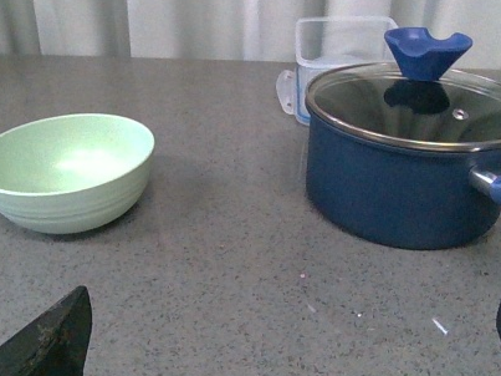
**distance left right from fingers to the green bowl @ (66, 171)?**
I'd say 0.168 m to the left.

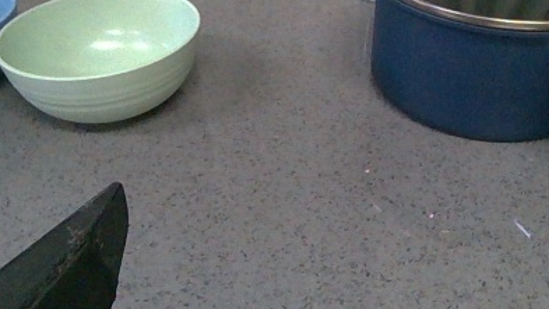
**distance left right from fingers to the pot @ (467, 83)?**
I'd say 0.096 m to the right.

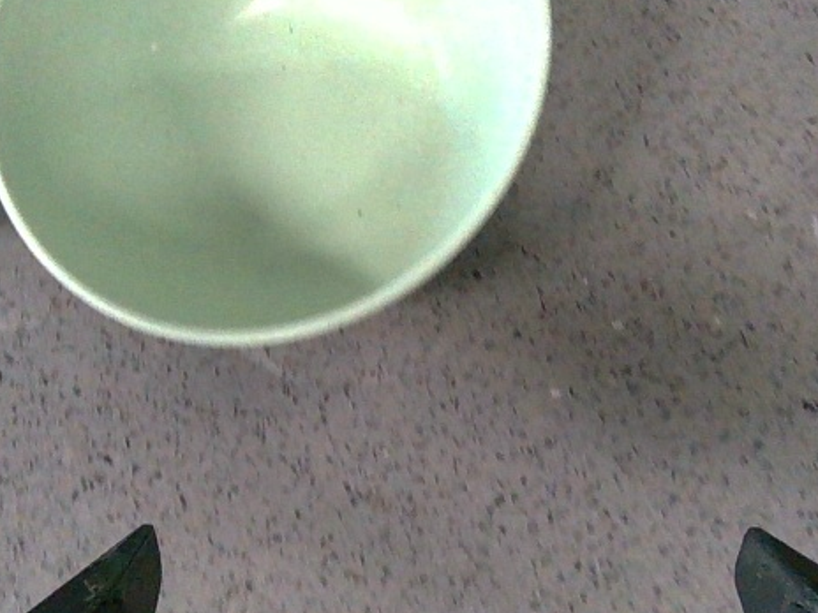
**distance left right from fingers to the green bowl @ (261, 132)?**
I'd say 0.044 m to the left.

